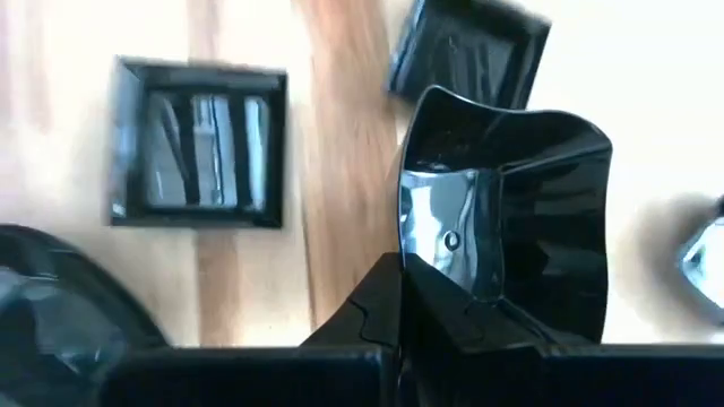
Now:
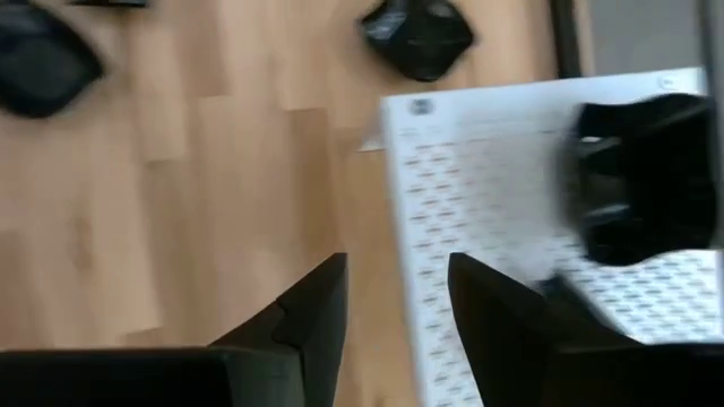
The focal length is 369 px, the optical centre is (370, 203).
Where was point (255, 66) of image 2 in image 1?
hidden
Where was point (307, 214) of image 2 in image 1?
out of view
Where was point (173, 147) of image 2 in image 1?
out of view
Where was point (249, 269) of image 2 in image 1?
out of view
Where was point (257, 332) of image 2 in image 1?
on the gripper
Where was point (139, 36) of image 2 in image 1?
[243, 264]
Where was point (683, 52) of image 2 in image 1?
out of view
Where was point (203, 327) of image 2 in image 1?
out of view
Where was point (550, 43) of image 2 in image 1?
out of view
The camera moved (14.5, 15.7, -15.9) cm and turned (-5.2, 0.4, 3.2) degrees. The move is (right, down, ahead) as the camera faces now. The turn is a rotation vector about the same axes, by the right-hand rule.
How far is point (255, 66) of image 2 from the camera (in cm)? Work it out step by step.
Same point in image 1: hidden, so can't triangulate
Depth by eye: about 32.7 cm
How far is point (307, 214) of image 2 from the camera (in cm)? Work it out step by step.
Same point in image 1: out of view, so can't triangulate
Depth by eye: about 33.6 cm
